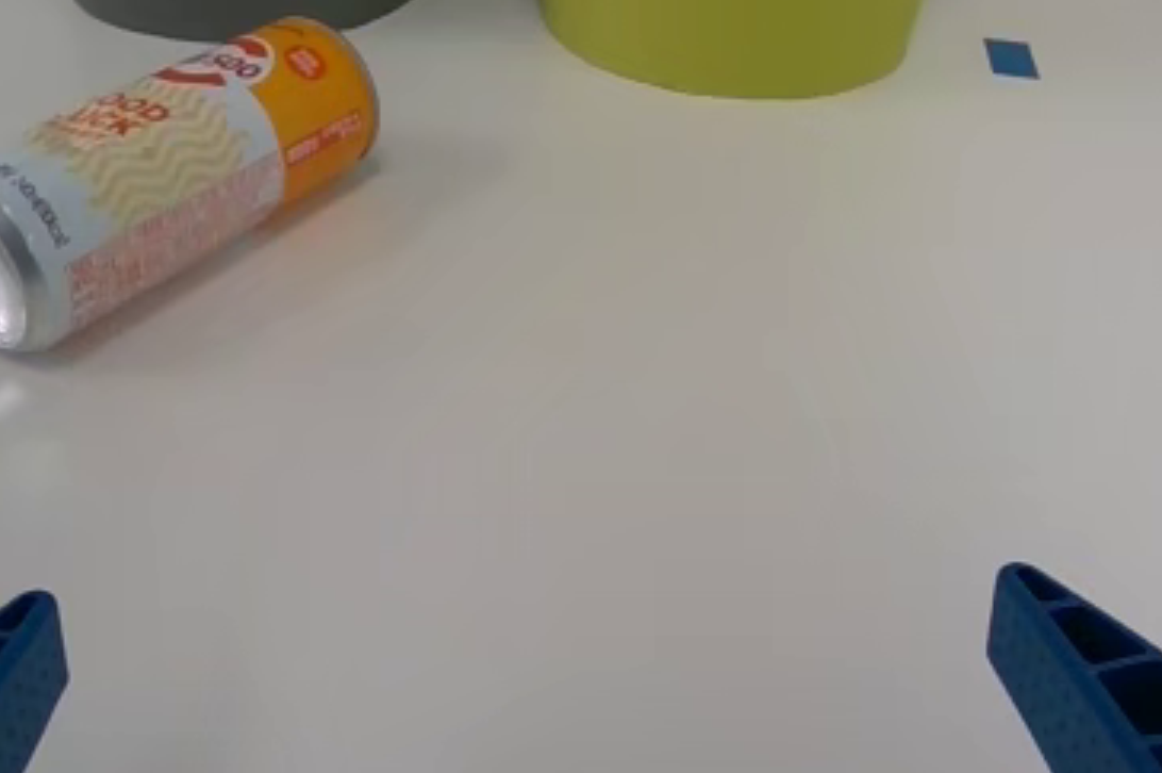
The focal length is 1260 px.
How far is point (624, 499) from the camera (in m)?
0.30
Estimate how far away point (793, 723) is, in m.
0.25
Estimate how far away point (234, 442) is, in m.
0.31
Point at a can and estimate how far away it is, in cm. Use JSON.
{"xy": [52, 231], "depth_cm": 30.9}
